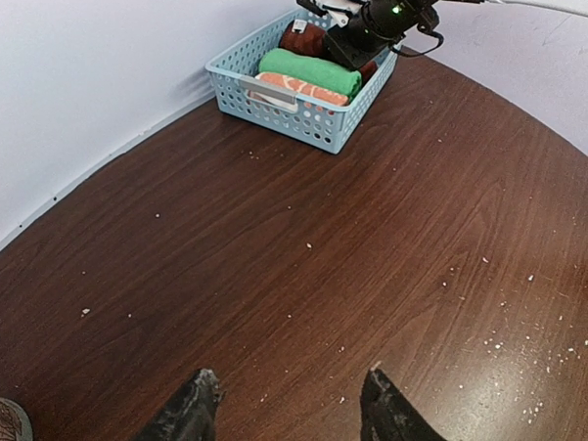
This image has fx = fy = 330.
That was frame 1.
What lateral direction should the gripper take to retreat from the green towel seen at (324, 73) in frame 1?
left
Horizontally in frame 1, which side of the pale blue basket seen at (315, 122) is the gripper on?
left
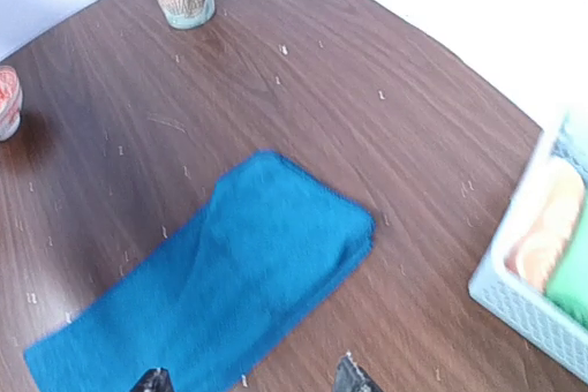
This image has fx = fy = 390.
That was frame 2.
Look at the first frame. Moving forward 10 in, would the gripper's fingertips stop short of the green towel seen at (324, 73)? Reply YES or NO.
YES
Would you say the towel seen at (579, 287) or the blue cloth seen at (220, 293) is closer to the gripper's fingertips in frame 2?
blue cloth
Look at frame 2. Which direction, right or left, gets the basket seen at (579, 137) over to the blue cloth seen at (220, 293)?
left
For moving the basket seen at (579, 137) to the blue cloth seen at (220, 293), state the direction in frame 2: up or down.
down
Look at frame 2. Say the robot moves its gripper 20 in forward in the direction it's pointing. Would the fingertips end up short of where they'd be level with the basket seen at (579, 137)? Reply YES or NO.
NO
